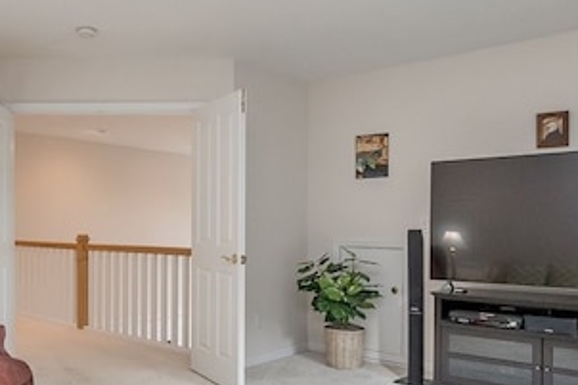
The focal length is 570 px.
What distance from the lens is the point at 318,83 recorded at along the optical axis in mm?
5048

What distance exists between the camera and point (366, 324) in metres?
4.68

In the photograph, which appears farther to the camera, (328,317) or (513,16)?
(328,317)

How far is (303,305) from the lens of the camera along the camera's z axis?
4.95m

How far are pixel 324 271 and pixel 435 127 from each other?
4.41 ft

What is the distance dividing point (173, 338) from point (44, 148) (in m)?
3.66

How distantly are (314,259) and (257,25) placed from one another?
2.17 m

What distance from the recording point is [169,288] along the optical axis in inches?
196

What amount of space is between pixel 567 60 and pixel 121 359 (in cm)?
375

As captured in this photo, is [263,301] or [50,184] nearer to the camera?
[263,301]

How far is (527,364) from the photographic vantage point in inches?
142

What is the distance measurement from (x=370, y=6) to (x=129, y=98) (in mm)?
1757

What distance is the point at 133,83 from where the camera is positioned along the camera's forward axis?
13.3 feet

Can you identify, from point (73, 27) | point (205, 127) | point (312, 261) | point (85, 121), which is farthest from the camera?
point (85, 121)

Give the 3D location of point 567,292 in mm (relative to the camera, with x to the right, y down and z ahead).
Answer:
(1712, 648, 3950)

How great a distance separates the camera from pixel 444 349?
3850 millimetres

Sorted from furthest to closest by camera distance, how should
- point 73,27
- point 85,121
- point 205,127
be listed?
point 85,121
point 205,127
point 73,27

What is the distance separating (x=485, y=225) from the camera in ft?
12.7

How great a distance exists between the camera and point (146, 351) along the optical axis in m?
4.69

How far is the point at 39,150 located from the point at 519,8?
5.76 m

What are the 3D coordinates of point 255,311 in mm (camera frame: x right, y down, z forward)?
(-282, 938, 4442)

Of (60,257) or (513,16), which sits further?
(60,257)

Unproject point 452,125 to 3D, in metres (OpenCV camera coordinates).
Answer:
(1.12, -0.46, 4.39)
